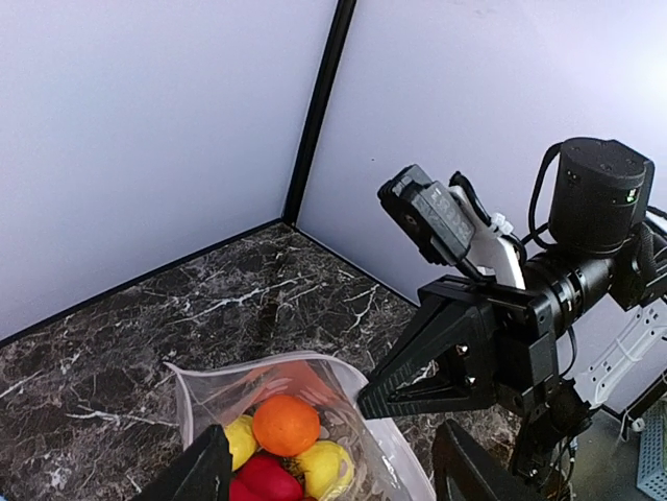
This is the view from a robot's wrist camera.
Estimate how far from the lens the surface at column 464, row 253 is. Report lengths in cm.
Roughly 17.5cm.

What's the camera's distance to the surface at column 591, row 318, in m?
It's 0.603m away.

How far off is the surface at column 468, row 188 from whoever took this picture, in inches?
Depth: 6.6in.

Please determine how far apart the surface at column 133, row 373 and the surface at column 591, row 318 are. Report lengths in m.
Somewhere around 0.859m.

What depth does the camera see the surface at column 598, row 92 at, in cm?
It's about 45.8cm away.

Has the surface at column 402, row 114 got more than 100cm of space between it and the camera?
No

